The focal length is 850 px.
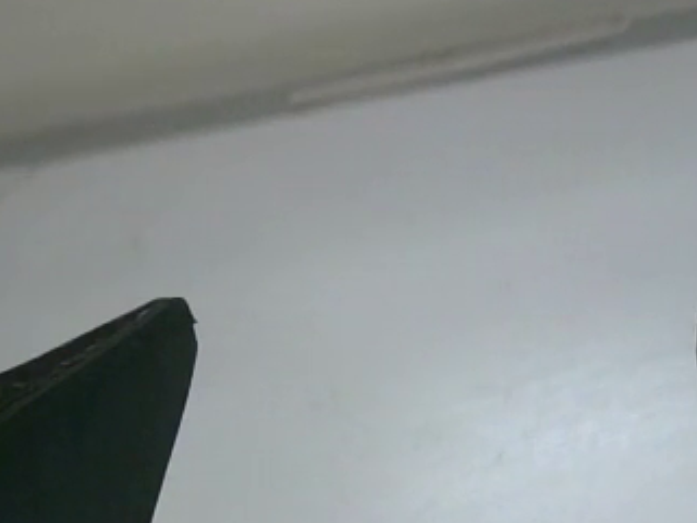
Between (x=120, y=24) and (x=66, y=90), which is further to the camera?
(x=66, y=90)

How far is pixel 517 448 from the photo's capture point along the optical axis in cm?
43.7

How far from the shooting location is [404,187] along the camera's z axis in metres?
0.504

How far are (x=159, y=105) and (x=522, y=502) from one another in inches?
12.46

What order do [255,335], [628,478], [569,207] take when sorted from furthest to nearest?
1. [569,207]
2. [255,335]
3. [628,478]

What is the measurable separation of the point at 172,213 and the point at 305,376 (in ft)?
0.403

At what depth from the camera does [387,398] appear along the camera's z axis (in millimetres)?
450

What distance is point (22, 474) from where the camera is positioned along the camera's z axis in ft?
0.340

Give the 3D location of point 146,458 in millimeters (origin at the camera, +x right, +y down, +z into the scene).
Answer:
(-31, 31, 139)

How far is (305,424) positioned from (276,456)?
0.021 meters

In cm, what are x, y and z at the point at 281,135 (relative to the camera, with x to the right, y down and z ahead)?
(-3.9, -7.6, 52.1)

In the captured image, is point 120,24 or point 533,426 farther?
point 120,24

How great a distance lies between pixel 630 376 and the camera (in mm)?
453

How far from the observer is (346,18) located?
511 mm

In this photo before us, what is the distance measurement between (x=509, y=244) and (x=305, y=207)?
0.394ft

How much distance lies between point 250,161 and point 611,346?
234 mm

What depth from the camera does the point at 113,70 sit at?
50.5 cm

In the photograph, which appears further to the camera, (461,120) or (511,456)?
(461,120)

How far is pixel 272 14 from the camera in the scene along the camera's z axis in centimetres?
49.3

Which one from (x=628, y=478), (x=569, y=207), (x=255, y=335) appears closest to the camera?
(x=628, y=478)

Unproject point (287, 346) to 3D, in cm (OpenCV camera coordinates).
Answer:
(-3.1, 4.5, 46.4)

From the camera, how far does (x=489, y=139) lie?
51.8 centimetres

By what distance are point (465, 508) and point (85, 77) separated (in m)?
0.318
